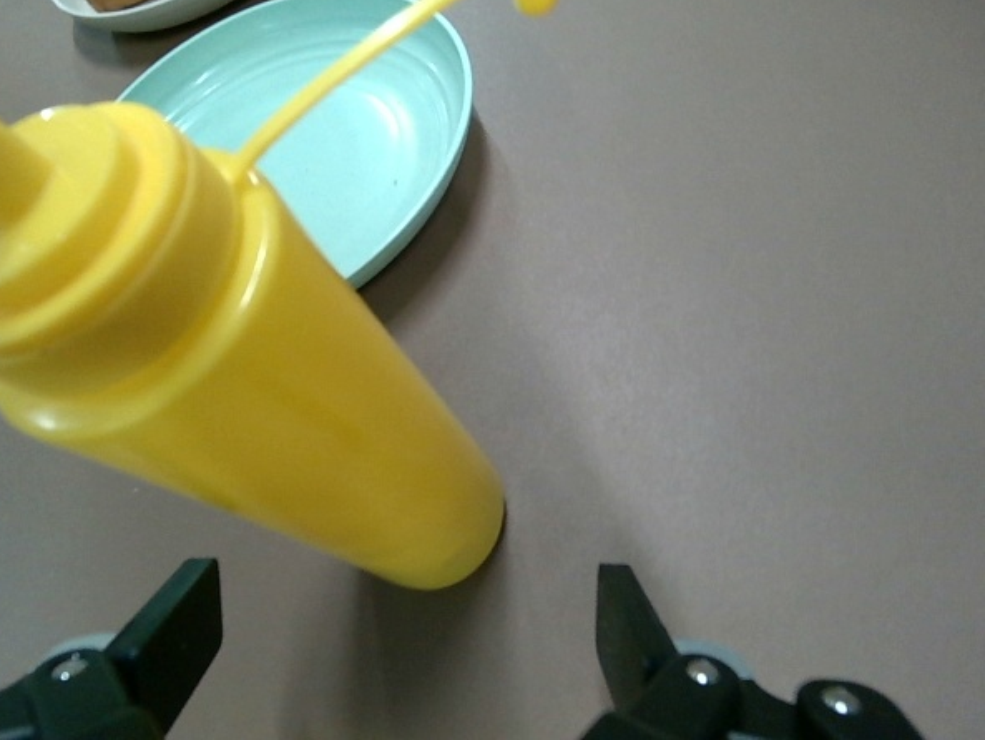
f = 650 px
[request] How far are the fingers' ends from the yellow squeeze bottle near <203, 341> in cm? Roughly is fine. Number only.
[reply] 11
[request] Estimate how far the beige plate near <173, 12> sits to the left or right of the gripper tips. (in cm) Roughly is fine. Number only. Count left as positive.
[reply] 15
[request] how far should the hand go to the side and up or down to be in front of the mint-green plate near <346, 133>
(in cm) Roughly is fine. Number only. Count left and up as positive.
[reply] 4, 14
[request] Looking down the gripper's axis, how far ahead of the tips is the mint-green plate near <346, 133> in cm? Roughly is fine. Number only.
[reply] 14
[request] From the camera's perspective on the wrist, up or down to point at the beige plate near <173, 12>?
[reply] up
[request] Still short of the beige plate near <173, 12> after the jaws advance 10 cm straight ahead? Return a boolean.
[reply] true
